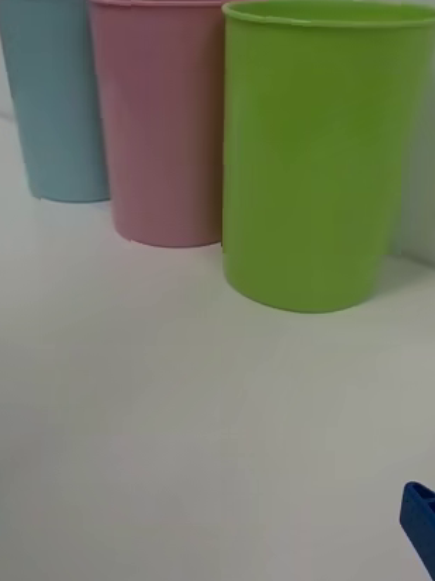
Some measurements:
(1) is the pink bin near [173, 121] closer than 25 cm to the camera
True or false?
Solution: false
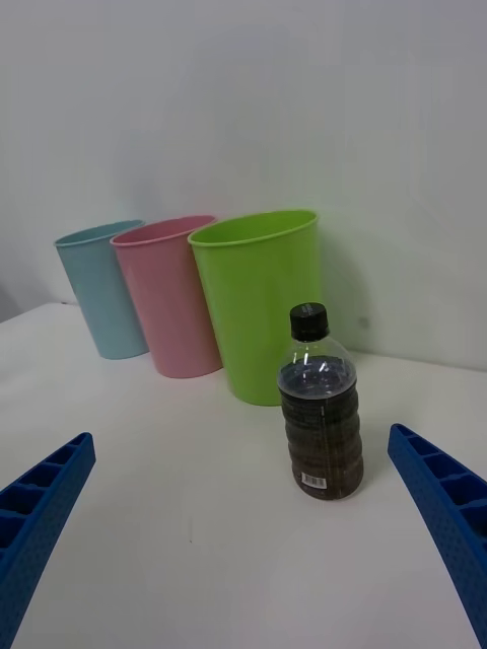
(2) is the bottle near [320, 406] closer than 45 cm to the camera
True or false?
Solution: true
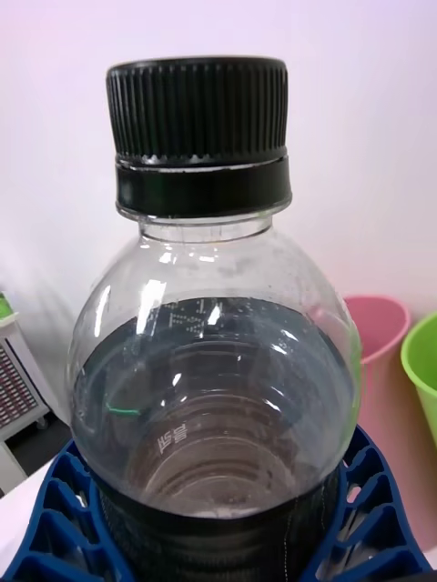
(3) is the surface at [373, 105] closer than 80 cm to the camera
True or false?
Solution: true
